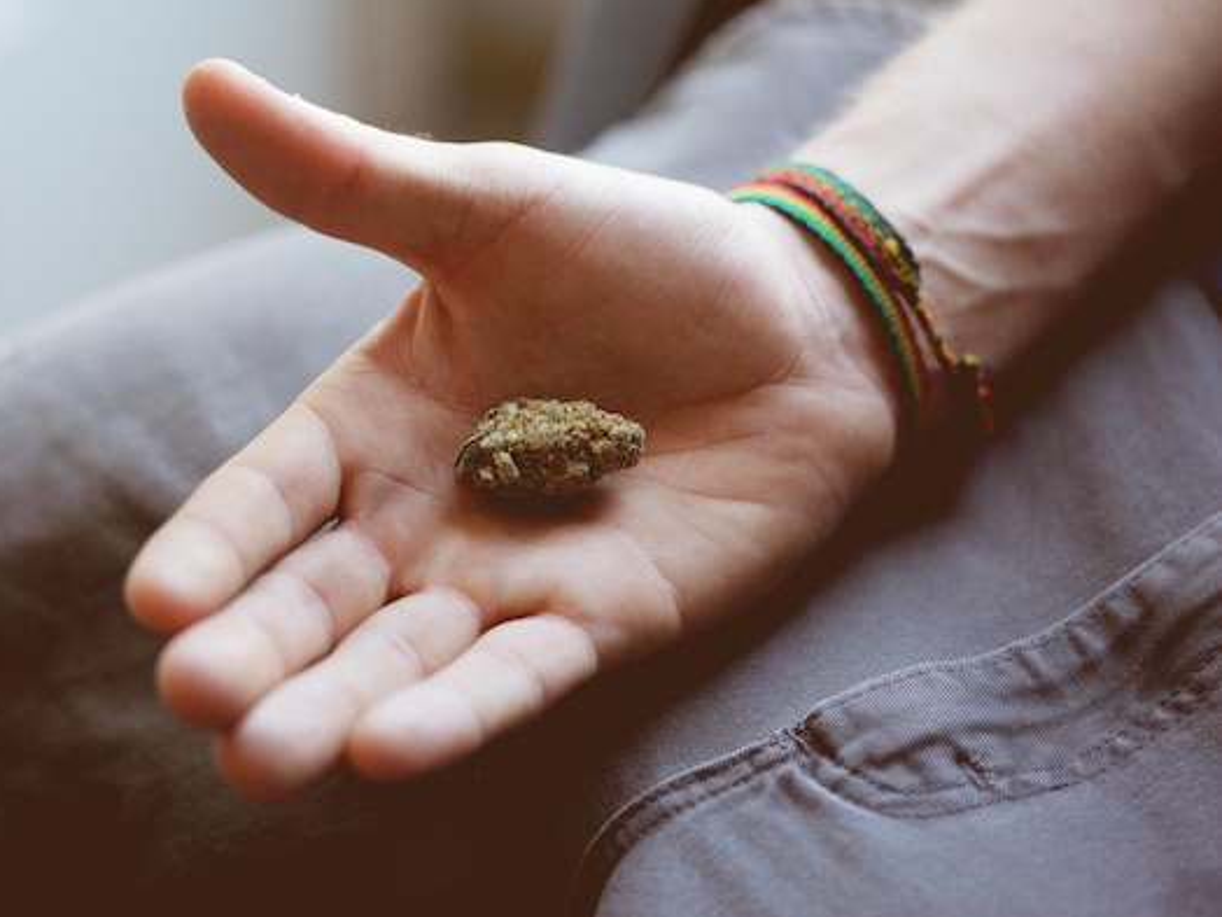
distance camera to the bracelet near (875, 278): 16.6 inches
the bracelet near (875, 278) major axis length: 2.7 inches
